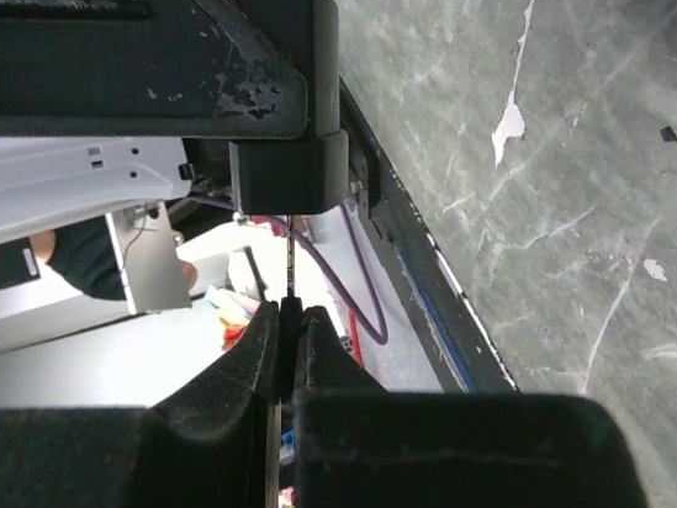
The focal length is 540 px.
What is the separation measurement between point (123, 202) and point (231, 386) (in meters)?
0.386

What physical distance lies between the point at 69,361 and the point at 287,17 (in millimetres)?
3856

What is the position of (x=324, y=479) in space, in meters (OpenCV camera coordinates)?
(-0.001, 0.013, 0.031)

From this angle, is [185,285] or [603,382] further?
[185,285]

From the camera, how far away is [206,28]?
0.336ft

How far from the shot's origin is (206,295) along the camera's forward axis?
11.646ft

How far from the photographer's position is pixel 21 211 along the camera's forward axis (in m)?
0.374

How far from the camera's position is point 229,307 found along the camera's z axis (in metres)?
3.319

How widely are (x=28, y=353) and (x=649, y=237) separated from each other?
4054 mm

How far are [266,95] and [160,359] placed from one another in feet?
11.719

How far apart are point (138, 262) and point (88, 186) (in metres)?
0.689

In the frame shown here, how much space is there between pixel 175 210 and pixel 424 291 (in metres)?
1.217

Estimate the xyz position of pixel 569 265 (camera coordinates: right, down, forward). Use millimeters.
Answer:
(85, 4, 201)

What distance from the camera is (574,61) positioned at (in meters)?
0.166

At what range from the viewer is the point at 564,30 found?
16.6cm

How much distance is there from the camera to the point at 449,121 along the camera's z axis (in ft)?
0.876

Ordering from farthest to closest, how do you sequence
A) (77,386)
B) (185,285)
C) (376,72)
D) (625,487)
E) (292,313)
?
(77,386)
(185,285)
(376,72)
(292,313)
(625,487)

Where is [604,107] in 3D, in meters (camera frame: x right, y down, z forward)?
(0.078, -0.043, 0.159)

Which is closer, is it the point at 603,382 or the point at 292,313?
the point at 292,313

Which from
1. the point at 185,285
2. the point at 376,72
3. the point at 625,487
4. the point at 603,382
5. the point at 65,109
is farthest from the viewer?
the point at 185,285

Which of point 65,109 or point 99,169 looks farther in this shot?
point 99,169

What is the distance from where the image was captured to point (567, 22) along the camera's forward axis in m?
0.163

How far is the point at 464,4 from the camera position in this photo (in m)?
0.219
